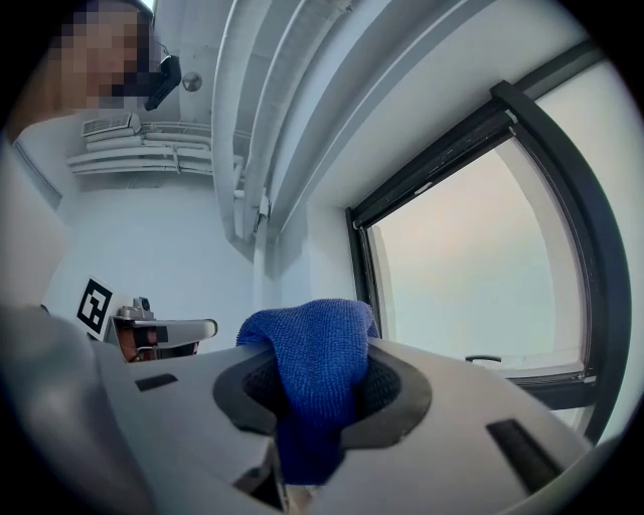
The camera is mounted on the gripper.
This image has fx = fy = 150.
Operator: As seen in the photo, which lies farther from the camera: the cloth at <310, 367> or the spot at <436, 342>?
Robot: the spot at <436, 342>
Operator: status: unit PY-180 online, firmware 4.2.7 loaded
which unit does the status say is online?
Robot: the unit online is PY-180.
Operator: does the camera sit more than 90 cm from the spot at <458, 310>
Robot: no
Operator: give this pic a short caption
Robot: blue cloth in a gripper by a window
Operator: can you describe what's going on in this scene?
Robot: a blue cloth is hanging between the dark pads of a gripper in a white room with pipes along the ceiling. there's a big dark-framed window on the right, and a person with a blurred face at the upper left. a black and white square marker is visible in the background on the left.
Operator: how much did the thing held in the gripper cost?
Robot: can't tell from a photo
